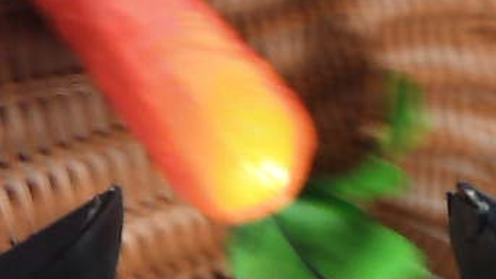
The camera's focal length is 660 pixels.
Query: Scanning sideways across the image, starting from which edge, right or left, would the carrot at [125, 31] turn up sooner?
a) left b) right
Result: a
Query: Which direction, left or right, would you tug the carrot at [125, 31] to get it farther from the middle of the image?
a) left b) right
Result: a
